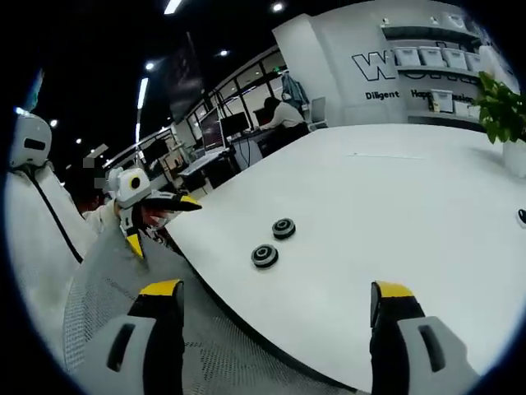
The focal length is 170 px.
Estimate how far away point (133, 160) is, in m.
3.885
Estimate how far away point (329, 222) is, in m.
0.309
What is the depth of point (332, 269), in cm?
22.1
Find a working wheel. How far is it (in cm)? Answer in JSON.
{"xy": [265, 255], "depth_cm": 26.9}
